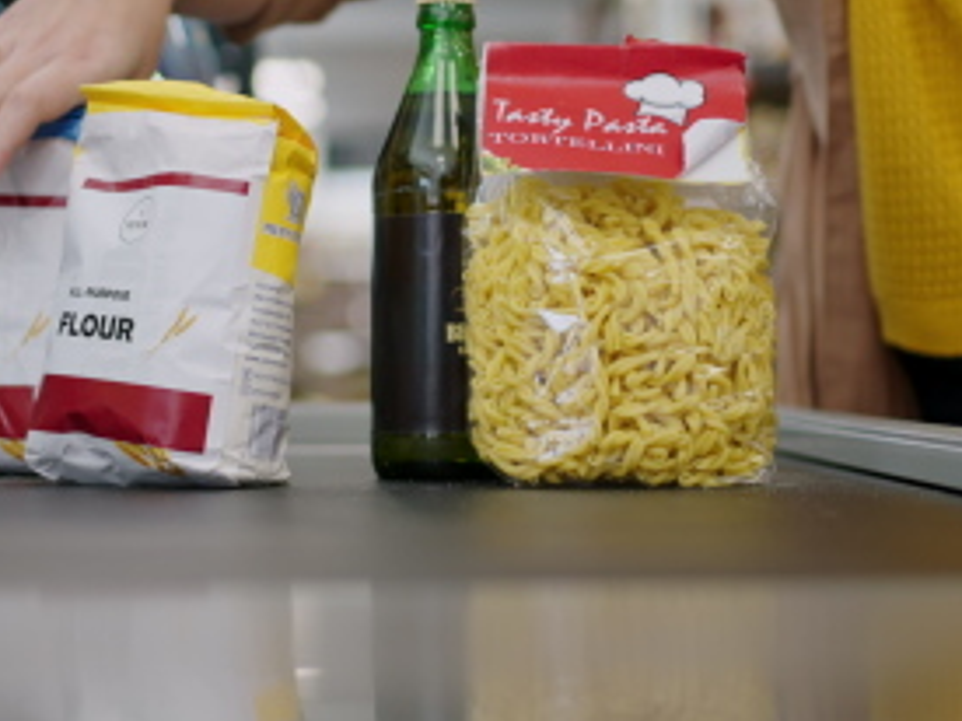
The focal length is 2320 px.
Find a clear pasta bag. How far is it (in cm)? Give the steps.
Location: (620, 271)
Opposite edges: (603, 47), (634, 481)
Apparent size = sqrt((634 - 603)^2 + (481 - 47)^2) = 435 px
Physical size ≈ 21.6 cm
Depth = focal length * physical size / apparent size = 2320 * 21.6 / 435 = 115.2 cm
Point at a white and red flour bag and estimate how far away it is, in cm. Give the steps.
Location: (176, 292)
Opposite edges: (148, 481), (204, 89)
Apparent size = sqrt((204 - 148)^2 + (481 - 89)^2) = 396 px
Physical size ≈ 20.1 cm
Depth = focal length * physical size / apparent size = 2320 * 20.1 / 396 = 117.8 cm
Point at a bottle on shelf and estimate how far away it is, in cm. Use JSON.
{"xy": [425, 257], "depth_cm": 123.0}
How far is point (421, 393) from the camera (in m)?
1.229
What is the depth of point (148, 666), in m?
0.794
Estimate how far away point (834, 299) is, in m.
1.733
